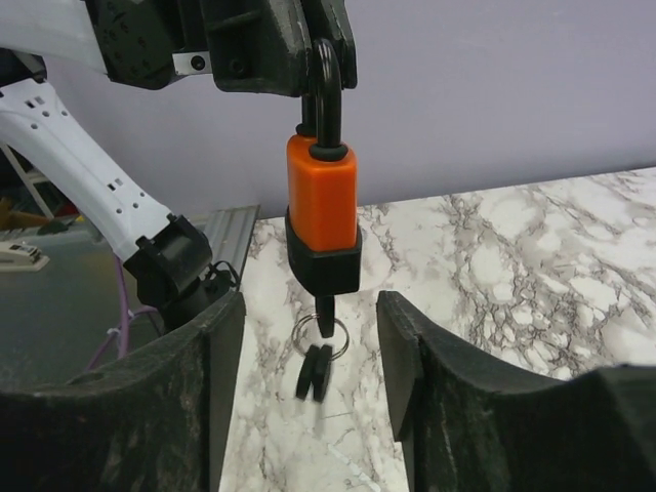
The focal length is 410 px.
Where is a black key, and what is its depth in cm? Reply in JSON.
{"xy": [305, 374], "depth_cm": 44.0}
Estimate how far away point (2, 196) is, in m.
2.170
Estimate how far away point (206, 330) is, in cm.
10.3
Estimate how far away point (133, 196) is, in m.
0.434
